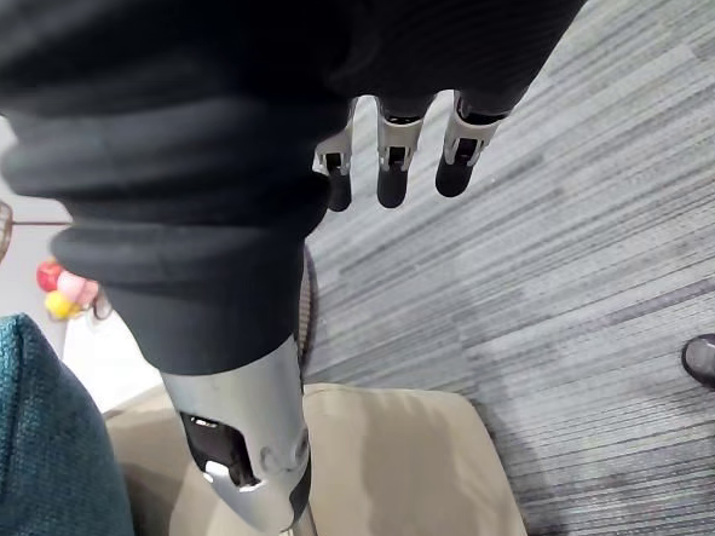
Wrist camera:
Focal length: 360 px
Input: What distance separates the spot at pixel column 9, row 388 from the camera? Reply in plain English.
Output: Relative to the camera, the spot at pixel column 9, row 388 sits at a depth of 140 millimetres.
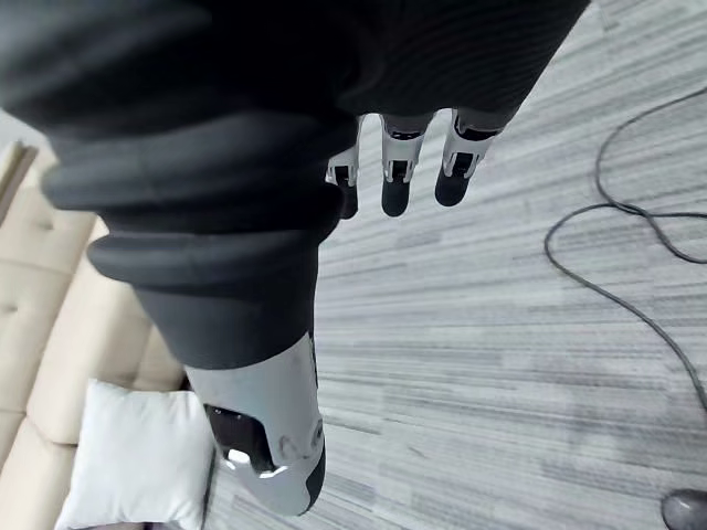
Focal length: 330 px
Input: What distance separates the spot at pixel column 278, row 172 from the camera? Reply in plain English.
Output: Relative to the camera, the spot at pixel column 278, row 172 sits at a depth of 47 millimetres.
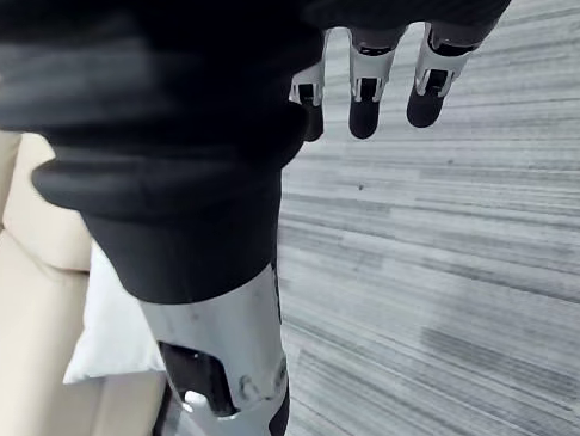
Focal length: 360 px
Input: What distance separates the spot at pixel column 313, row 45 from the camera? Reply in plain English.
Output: Relative to the camera, the spot at pixel column 313, row 45 sits at a depth of 54 millimetres.
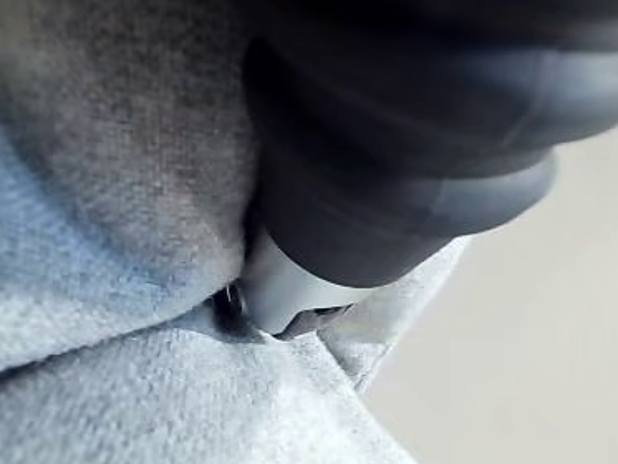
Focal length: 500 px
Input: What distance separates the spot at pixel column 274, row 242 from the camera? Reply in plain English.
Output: Relative to the camera, the spot at pixel column 274, row 242 sits at a depth of 72 millimetres.
